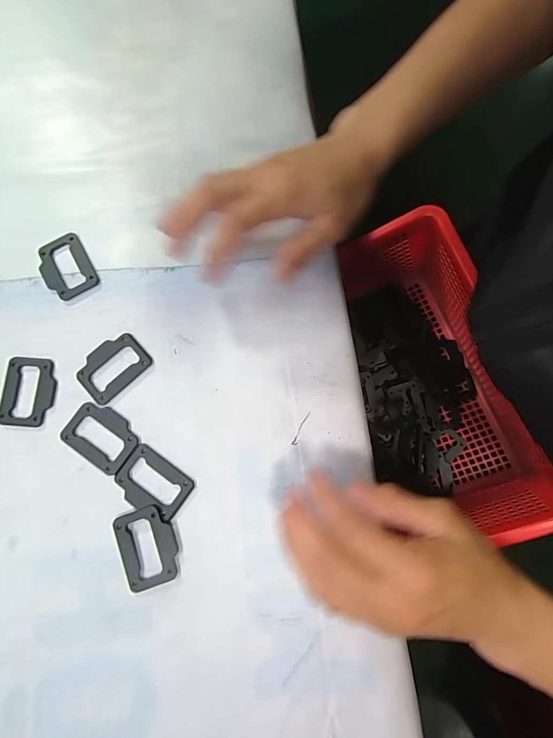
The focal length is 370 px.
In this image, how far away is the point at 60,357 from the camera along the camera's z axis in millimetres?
290

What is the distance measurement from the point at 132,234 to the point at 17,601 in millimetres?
281

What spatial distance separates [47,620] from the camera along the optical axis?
259 mm

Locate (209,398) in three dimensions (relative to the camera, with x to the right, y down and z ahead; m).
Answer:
(-0.049, 0.021, 0.281)

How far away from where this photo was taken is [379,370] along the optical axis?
428 mm

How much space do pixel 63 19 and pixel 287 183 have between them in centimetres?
30.8

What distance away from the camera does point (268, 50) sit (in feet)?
1.10

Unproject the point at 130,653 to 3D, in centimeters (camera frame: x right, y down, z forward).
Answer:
(-9.8, 19.1, 25.5)

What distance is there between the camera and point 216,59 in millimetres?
334

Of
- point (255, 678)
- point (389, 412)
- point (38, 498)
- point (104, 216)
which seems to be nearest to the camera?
point (255, 678)

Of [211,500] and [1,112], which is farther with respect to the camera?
[1,112]

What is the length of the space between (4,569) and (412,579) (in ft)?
0.89

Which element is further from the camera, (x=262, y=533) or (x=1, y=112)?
(x=1, y=112)

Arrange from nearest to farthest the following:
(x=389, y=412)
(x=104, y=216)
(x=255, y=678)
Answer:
(x=255, y=678)
(x=104, y=216)
(x=389, y=412)

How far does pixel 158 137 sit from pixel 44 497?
302 millimetres

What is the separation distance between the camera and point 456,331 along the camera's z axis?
0.41 m

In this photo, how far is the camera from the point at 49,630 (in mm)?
259

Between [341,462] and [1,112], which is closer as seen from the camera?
[341,462]

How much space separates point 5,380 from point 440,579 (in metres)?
0.32

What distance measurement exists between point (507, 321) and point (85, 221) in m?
0.33

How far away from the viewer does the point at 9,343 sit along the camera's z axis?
29.2 centimetres

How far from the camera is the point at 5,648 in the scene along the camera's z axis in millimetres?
258

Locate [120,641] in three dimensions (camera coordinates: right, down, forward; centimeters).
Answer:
(-10.5, 18.5, 25.7)
